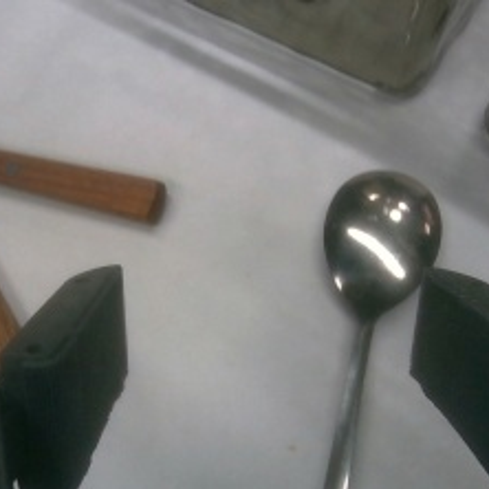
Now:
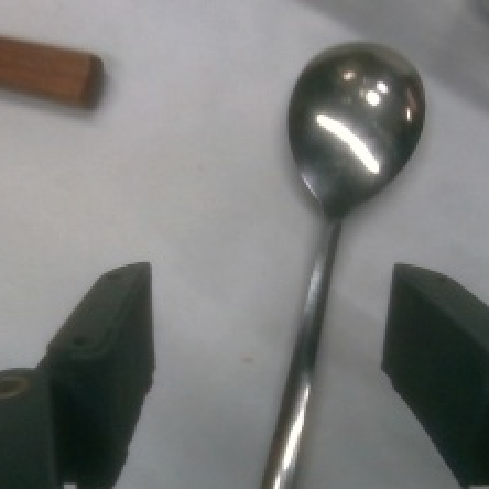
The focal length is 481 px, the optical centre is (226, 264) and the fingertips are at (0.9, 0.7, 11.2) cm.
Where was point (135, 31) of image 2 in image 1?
[193, 161]
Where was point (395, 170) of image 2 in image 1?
[418, 278]
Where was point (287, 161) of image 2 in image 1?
[323, 270]
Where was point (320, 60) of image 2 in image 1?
[350, 184]
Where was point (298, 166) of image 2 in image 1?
[332, 272]
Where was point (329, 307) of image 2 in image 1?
[365, 398]
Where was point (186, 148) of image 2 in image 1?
[235, 258]
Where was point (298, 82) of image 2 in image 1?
[332, 202]
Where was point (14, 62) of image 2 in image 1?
[93, 187]
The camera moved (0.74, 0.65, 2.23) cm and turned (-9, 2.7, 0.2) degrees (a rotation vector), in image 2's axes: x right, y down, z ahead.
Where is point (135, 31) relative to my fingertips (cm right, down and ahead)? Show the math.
In image 1: (193, 161)
Lens distortion: small
With the camera's turn undone = (193, 161) rotated by (9, -2.7, -0.2) degrees = (167, 78)
Shift in y = 78 - 31 = 47 px
Pixels from centre = 78 - 264 = -186 px
Depth = (focal length * move down - pixels from centre * move ahead) / shift = (481 * 0.65 - (-186) * 2.23) / 47 = (312.65 - (-414.78)) / 47 = 727.43 / 47 = 15.5 cm
Right of the camera = (x - centre x) * depth / focal length = (135 - 226) * 15.5 / 481 = -2.9 cm
Down from the camera = (y - centre y) * depth / focal length = (31 - 264) * 15.5 / 481 = -7.5 cm
Offset = (right, down, depth) - fingertips = (-2.9, -7.5, 15.5) - (0.9, 0.7, 11.2) = (-3.8, -8.2, 4.3) cm
Between the fingers? no
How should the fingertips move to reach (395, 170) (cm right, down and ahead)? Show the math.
In image 1: (418, 278)
Lens distortion: small
With the camera's turn undone = (418, 278) rotated by (9, -2.7, -0.2) degrees = (393, 202)
Shift in y = 202 - 170 = 32 px
Pixels from centre = 202 - 264 = -62 px
Depth = (focal length * move down - pixels from centre * move ahead) / shift = (481 * 0.65 - (-62) * 2.23) / 32 = (312.65 - (-138.26)) / 32 = 450.91 / 32 = 14.1 cm
Right of the camera = (x - centre x) * depth / focal length = (395 - 226) * 14.1 / 481 = 5.0 cm
Down from the camera = (y - centre y) * depth / focal length = (170 - 264) * 14.1 / 481 = -2.8 cm
Offset = (right, down, depth) - fingertips = (5.0, -2.8, 14.1) - (0.9, 0.7, 11.2) = (4.1, -3.5, 2.9) cm
Between the fingers? no
